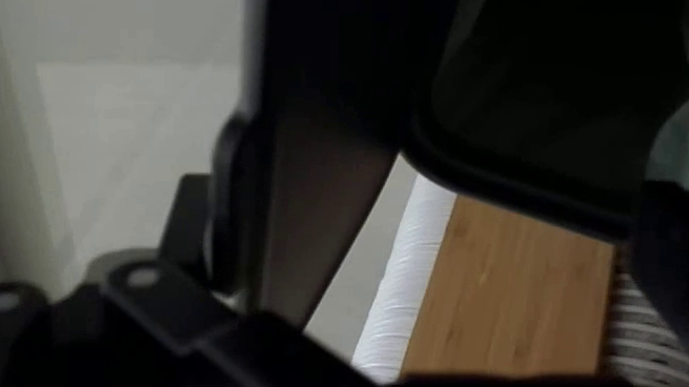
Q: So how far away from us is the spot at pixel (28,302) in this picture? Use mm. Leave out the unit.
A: 106
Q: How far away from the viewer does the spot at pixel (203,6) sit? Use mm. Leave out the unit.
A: 560
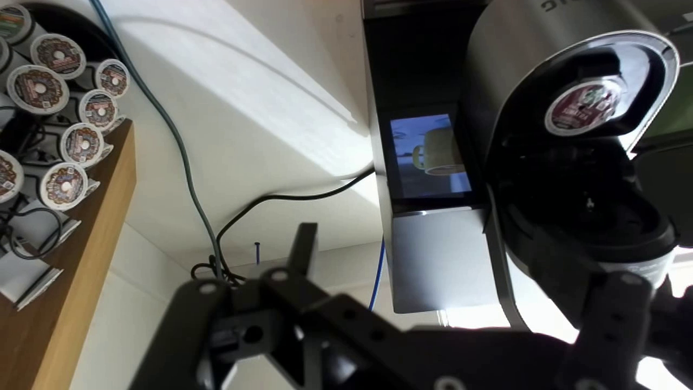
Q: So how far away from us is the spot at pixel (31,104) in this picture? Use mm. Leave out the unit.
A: 406
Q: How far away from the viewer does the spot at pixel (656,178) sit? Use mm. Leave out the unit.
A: 424
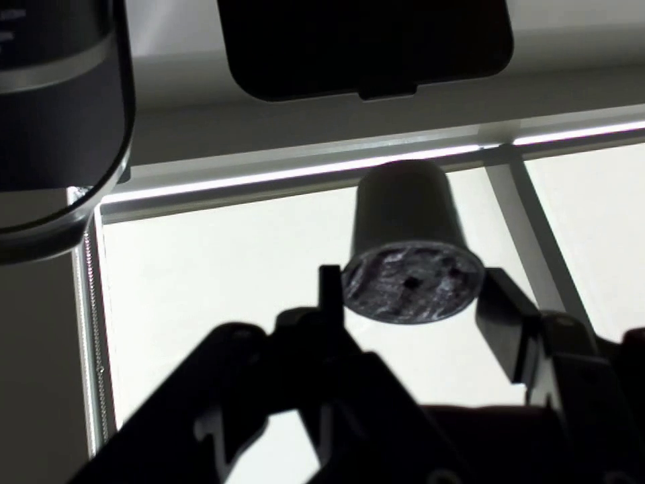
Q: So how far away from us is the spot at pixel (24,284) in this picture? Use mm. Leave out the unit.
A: 719
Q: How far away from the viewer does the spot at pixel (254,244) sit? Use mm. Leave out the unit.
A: 889
